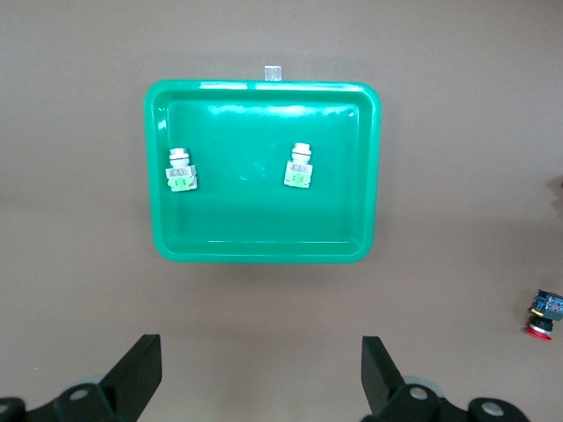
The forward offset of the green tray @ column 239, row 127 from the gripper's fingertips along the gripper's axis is 35.8cm.
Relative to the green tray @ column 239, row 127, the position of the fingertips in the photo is lower.
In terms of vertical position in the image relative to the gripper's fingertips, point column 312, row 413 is further down.
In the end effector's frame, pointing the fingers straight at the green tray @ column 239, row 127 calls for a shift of 5.7cm left and 16.1cm up.
